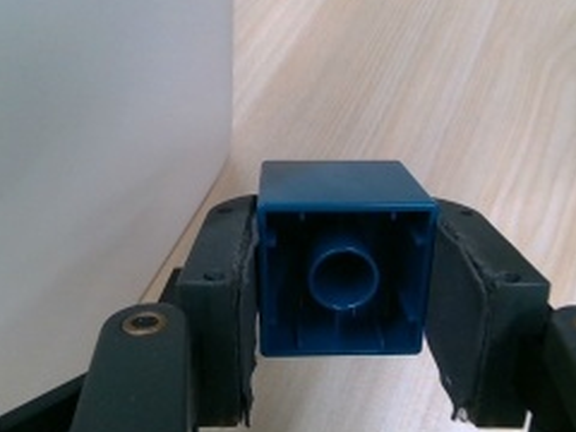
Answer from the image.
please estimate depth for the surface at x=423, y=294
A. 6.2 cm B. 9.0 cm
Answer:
B
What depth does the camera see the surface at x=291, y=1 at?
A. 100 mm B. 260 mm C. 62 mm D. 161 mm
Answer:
B
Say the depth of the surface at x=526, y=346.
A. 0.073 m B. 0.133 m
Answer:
A
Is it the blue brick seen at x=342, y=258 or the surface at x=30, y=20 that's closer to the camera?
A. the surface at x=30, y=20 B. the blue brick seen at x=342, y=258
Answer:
A
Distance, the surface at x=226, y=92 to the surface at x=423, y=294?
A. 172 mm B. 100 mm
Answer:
B
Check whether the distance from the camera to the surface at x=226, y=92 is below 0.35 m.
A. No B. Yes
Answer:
B
